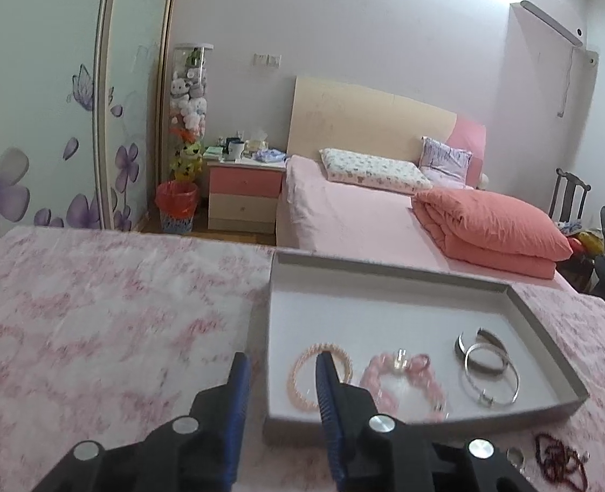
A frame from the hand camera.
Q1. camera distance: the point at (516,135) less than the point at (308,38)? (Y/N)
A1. N.

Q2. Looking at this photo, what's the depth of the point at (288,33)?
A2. Roughly 1.86 m.

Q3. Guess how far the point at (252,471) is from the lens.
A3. Roughly 0.17 m.

